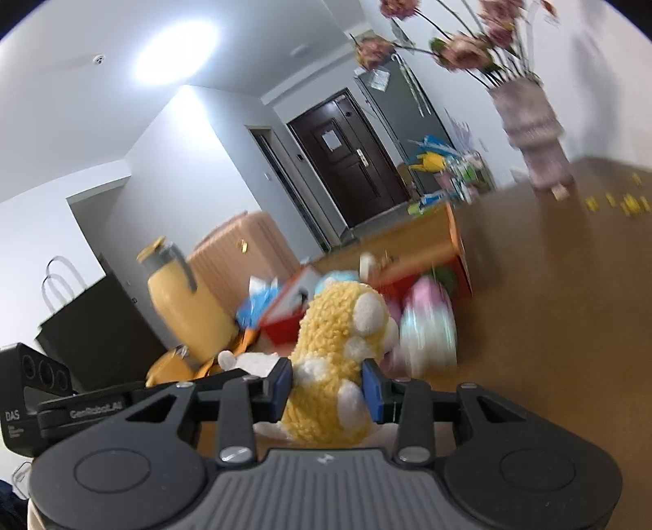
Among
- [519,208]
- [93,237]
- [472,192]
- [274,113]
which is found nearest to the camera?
[519,208]

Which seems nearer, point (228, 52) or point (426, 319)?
point (426, 319)

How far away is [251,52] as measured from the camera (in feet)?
8.240

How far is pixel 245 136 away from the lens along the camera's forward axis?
10.505 ft

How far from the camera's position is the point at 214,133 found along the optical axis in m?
2.648

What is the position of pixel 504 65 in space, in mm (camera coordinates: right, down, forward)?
(342, -443, 381)

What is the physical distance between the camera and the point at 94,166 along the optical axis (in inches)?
101.80

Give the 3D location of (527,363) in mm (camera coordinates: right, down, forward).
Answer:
(178, 61, 221)

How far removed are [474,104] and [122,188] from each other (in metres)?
3.996

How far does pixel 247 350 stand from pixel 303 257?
111.40 inches

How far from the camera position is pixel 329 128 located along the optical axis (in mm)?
4390

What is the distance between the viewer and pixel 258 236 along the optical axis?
735mm

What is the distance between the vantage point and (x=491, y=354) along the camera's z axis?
25.9 cm

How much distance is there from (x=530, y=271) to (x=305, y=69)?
15.872ft

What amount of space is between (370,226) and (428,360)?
4.381 m

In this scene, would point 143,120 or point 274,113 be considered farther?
point 274,113

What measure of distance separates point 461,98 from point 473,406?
80.22 inches

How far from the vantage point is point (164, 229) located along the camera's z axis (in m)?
3.299

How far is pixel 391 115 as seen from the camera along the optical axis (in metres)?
2.653

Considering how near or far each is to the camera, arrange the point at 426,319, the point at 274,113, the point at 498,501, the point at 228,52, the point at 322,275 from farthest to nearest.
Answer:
the point at 274,113 → the point at 228,52 → the point at 322,275 → the point at 426,319 → the point at 498,501

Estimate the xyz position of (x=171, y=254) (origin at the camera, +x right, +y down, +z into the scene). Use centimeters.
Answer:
(-37.8, -9.8, 66.5)

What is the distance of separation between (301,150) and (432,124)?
2.621 meters

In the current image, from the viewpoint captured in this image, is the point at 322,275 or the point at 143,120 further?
the point at 143,120
